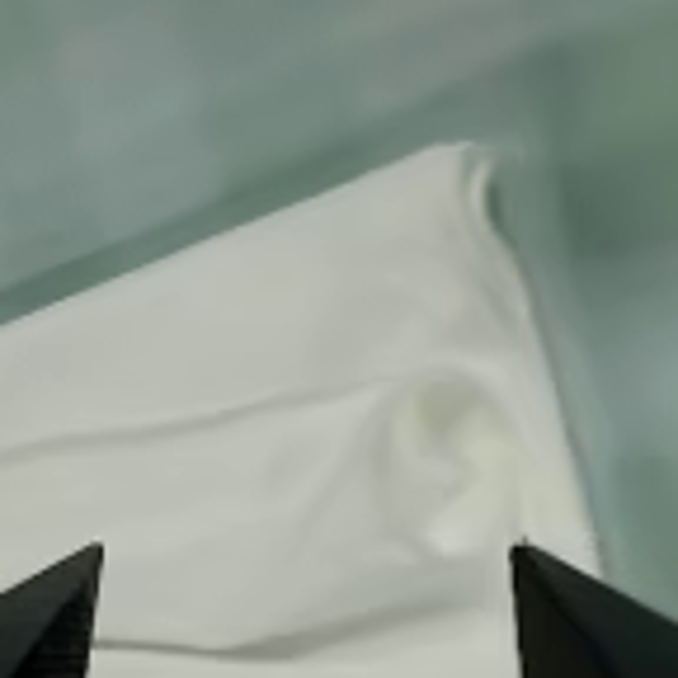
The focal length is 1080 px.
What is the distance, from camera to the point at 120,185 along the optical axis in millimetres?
281

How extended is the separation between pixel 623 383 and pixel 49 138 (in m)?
0.164

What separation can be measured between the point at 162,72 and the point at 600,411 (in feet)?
0.430

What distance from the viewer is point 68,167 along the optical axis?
0.948ft

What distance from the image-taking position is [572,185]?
217 mm

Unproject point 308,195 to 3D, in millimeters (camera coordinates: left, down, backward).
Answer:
(7, -33, -252)

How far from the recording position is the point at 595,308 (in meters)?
0.222

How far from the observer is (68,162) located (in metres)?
0.289

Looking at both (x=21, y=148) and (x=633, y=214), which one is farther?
(x=21, y=148)

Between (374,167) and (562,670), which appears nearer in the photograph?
(562,670)

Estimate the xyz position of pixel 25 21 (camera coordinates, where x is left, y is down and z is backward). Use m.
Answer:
(0.082, -0.083, -0.282)

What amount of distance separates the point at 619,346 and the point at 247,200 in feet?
0.310

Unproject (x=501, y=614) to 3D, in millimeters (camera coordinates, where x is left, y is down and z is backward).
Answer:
(-38, 65, -253)

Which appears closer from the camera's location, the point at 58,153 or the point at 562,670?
the point at 562,670

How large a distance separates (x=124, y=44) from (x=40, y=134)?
41 millimetres

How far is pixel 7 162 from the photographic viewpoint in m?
0.301

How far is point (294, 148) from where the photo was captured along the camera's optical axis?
24.9 centimetres

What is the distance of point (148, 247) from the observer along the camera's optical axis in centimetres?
28.2

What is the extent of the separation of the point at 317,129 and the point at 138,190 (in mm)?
59

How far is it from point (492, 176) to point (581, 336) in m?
0.038

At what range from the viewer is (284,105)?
9.73 inches
